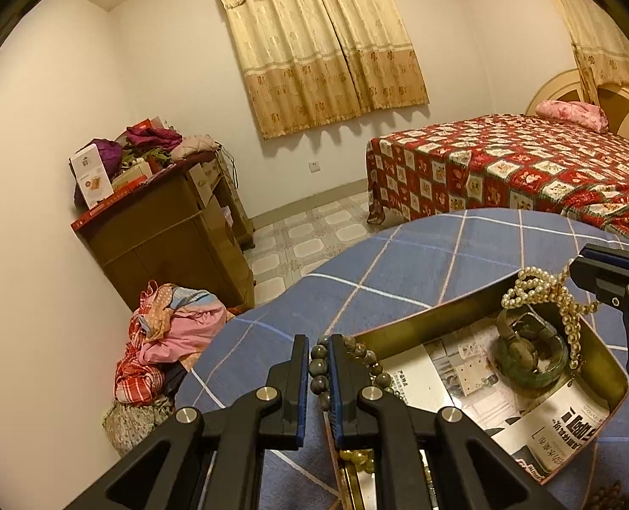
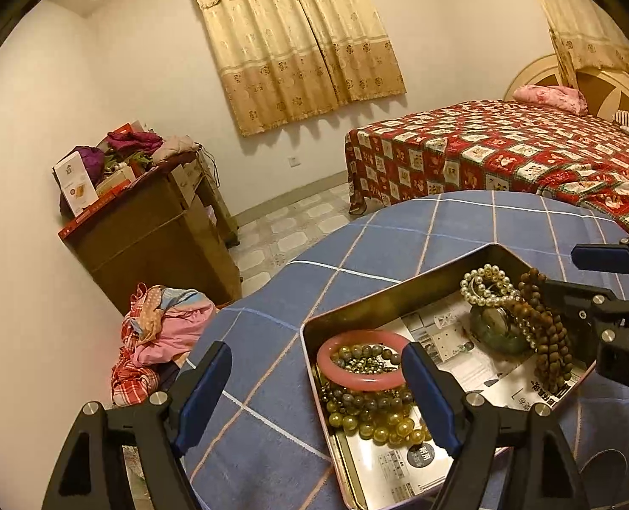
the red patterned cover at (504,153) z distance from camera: 50 cm
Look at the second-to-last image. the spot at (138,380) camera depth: 71 cm
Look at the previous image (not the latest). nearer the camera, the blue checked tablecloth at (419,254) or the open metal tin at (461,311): the open metal tin
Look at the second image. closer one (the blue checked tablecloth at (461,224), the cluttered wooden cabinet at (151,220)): the blue checked tablecloth
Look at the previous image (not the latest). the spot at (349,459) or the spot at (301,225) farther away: the spot at (301,225)
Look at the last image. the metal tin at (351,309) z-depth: 21 cm
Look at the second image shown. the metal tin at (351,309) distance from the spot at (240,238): 195 cm
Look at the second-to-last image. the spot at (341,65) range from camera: 169 cm
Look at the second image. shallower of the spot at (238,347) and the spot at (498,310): the spot at (498,310)
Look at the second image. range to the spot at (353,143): 131 cm
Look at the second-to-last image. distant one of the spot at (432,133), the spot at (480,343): the spot at (432,133)
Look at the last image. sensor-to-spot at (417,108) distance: 215 cm
